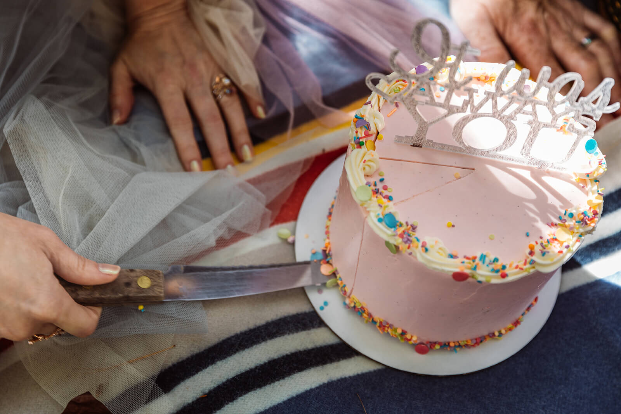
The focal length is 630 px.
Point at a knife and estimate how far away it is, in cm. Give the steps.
Position in the image: (196, 282)
Opposite edges: (68, 291), (328, 277)
Size in pixels = √((328 − 68)² + (291 − 277)²) = 260 px
Actual size ≈ 16.9 cm
Depth = focal length × actual size ÷ size in pixels = 630 × 16.9 ÷ 260 = 41.0 cm
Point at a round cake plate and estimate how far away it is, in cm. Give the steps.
Position in the image: (384, 341)
Opposite edges: (295, 244), (500, 361)
Size in pixels = √((500 − 295)² + (361 − 244)²) = 236 px
Actual size ≈ 15.7 cm
Depth = focal length × actual size ÷ size in pixels = 630 × 15.7 ÷ 236 = 41.9 cm
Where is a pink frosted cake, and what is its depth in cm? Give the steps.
Position in the image: (460, 203)
Opposite edges: (375, 324), (547, 84)
Size in pixels = √((547 − 375)² + (324 − 84)²) = 295 px
Actual size ≈ 17.4 cm
Depth = focal length × actual size ÷ size in pixels = 630 × 17.4 ÷ 295 = 37.2 cm
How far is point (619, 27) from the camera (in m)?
0.471
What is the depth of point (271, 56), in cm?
46.4
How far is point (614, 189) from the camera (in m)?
0.463
